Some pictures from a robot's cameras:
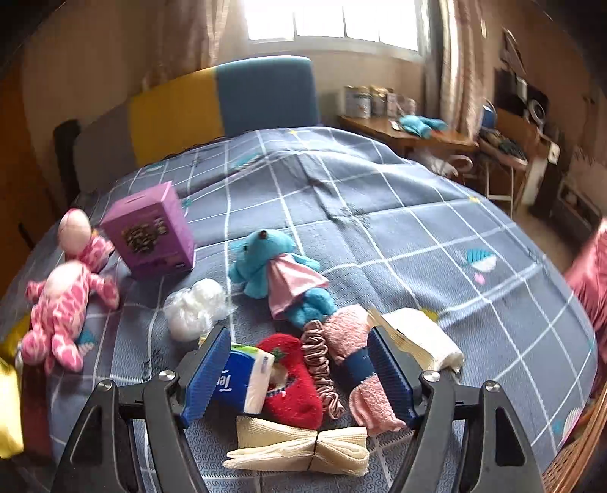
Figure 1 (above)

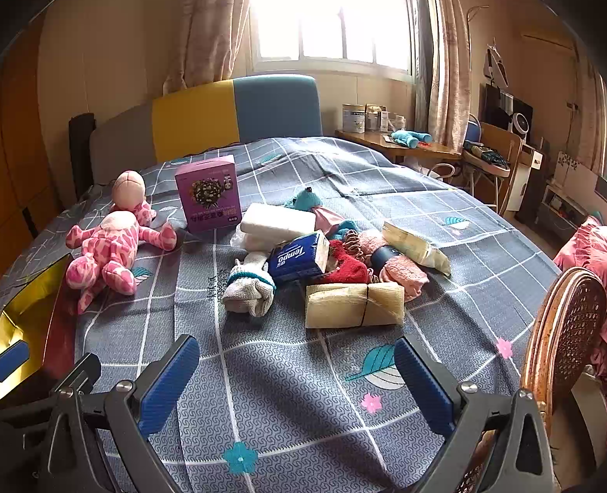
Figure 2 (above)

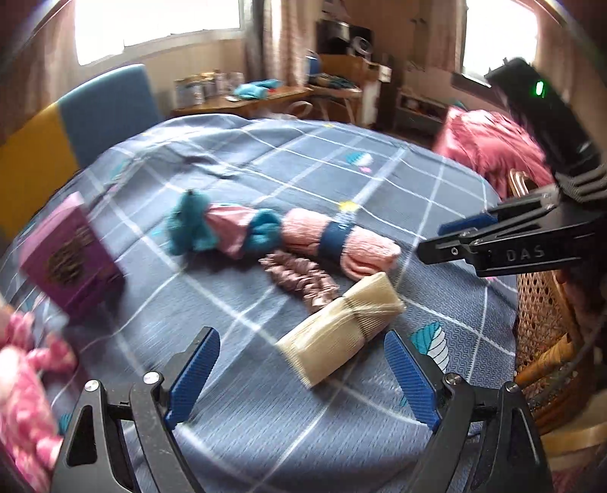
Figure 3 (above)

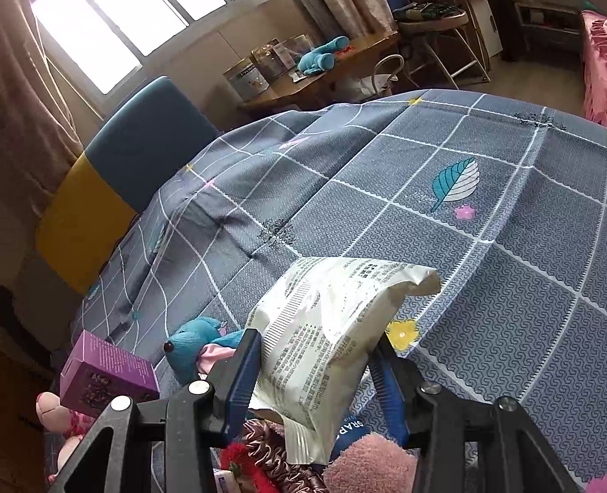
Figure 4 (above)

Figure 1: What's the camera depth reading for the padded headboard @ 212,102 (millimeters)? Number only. 669
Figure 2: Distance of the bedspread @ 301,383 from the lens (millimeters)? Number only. 174
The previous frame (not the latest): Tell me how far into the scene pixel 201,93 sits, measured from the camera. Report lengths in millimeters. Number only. 875
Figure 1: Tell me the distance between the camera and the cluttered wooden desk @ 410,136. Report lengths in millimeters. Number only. 676
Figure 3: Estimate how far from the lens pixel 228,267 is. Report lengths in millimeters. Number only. 246
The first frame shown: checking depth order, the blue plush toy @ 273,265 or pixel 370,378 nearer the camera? pixel 370,378
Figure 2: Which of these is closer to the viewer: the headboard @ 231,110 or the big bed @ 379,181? big bed
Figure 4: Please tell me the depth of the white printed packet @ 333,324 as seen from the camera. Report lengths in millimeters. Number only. 95
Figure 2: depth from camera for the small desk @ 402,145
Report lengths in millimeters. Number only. 937
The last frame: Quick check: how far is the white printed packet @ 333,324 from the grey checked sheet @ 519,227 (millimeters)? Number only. 196
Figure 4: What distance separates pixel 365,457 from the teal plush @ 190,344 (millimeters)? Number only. 181
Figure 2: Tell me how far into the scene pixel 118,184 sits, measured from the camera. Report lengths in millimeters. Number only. 333
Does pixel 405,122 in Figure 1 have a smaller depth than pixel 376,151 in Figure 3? No
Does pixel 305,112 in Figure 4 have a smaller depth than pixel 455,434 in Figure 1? No
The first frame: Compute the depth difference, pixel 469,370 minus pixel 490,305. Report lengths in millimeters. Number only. -48
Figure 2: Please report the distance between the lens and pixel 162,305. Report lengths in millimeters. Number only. 261
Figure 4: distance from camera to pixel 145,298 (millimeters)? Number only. 472
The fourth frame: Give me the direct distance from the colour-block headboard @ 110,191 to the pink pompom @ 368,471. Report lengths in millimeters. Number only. 945
